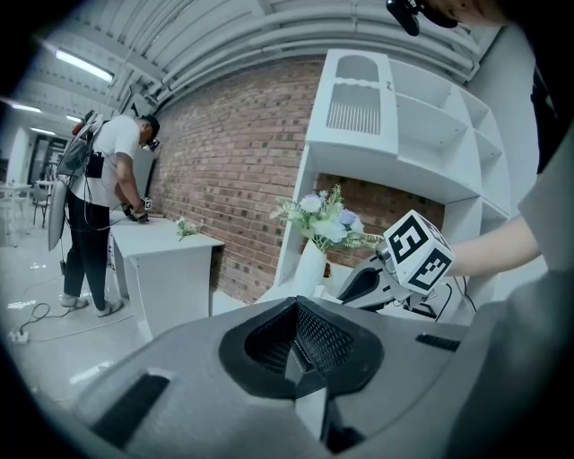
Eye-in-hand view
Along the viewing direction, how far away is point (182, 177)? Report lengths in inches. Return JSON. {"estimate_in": 40.2}
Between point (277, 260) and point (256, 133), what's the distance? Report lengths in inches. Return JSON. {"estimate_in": 33.5}
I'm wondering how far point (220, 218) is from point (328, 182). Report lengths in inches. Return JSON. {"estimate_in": 29.0}
